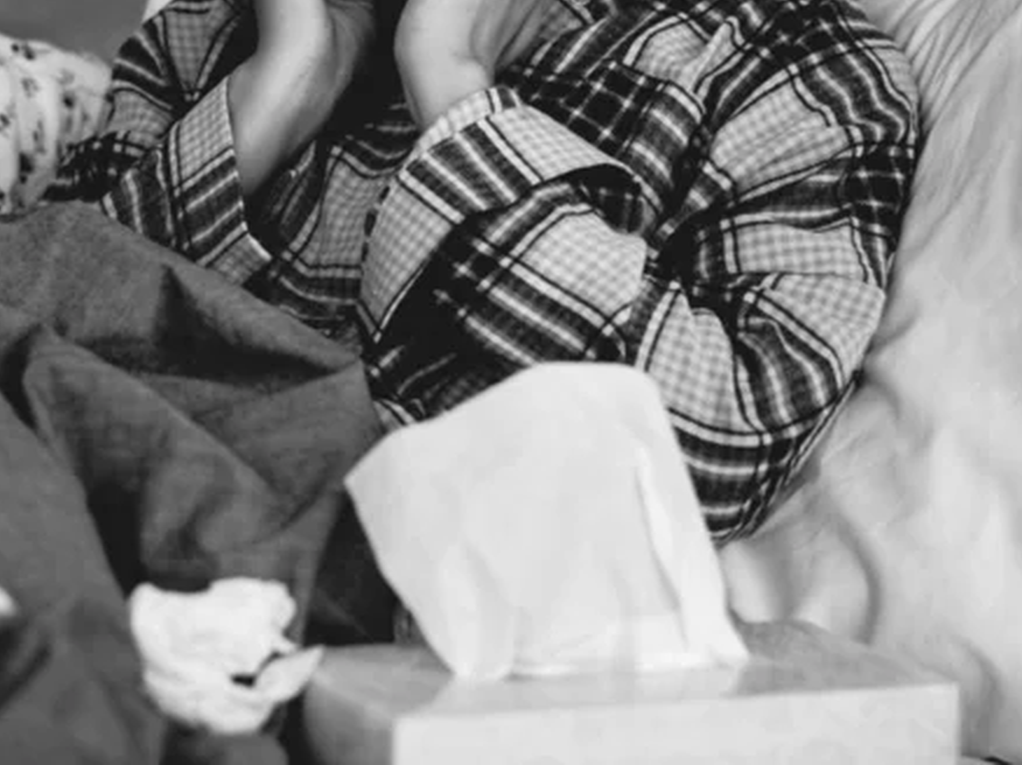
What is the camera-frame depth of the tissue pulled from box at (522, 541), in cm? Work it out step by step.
Edge pixels: (535, 365), (643, 669)
Real size across the line of sight ≈ 12.5 cm
Size in pixels = sqrt((643 - 535)^2 + (669 - 365)^2) = 323 px
Focal length ≈ 3150 px
Distance from the camera = focal length * real size / size in pixels = 3150 * 12.5 / 323 = 121.9 cm
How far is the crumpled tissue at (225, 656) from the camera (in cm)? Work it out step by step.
Edge pixels: (137, 651), (322, 651)
Real size across the line of sight ≈ 6.9 cm
Size in pixels = 322 - 137 = 185 px
Distance from the camera = focal length * real size / size in pixels = 3150 * 6.9 / 185 = 117.5 cm
